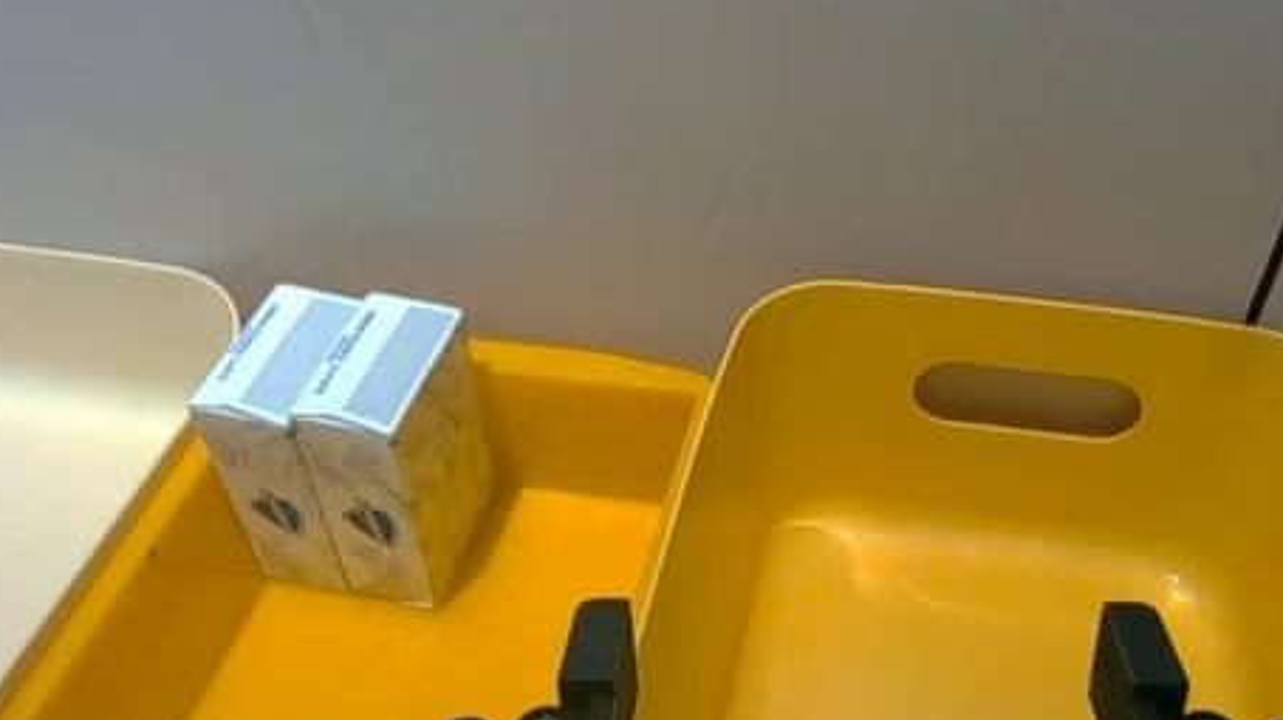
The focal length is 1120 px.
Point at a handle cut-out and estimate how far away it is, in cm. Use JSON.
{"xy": [973, 393], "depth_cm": 40.6}
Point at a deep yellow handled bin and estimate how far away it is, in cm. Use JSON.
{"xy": [928, 475], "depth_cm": 42.7}
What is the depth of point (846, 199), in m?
0.358
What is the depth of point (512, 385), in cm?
41.6
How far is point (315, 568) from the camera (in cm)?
40.8
